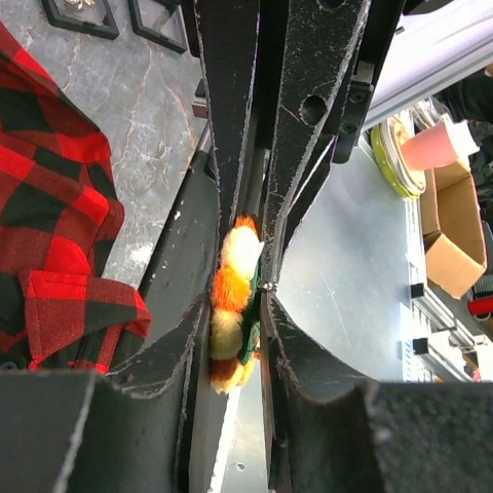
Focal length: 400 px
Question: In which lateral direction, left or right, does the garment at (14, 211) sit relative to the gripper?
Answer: left

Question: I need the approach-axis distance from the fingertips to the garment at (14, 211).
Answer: 0.118 meters

